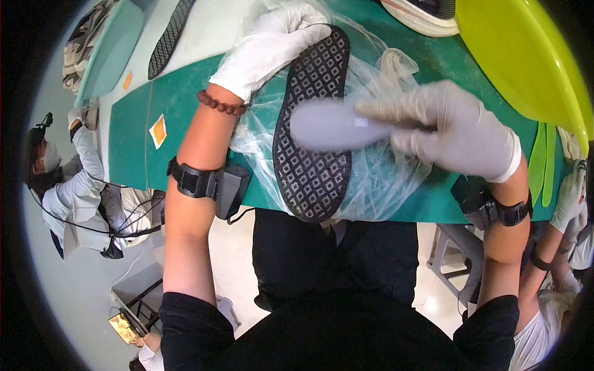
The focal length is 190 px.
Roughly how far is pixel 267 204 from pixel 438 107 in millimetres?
215

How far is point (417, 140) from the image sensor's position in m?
0.145

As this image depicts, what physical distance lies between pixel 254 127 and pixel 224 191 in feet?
0.286

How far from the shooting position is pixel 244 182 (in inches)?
9.39

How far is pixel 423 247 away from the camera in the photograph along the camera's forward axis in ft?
3.037

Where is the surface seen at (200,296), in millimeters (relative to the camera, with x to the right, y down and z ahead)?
(-137, 139, 173)

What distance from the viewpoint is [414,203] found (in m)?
0.211

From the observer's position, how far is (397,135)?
15.9 cm

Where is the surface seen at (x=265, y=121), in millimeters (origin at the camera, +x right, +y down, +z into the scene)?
(-58, -77, 220)

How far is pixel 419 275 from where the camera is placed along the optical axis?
96.6 centimetres

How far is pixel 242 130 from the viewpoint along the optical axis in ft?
0.741

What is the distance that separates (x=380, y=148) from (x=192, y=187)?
0.730ft

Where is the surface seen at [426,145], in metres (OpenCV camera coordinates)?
(0.098, -0.032, 0.140)

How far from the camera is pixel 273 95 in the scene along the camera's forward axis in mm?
212

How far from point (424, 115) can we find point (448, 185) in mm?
131

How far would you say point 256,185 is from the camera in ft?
0.777
